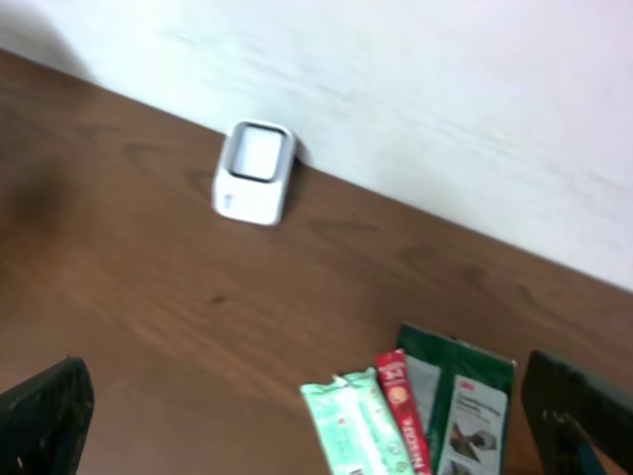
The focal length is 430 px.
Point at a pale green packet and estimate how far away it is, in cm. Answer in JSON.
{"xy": [360, 437], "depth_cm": 43.3}
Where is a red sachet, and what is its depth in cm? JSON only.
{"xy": [392, 374], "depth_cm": 48.3}
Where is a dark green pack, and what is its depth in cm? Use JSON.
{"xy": [459, 376], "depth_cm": 49.4}
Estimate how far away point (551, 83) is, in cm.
44.9
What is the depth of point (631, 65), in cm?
40.8
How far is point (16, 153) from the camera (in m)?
0.632
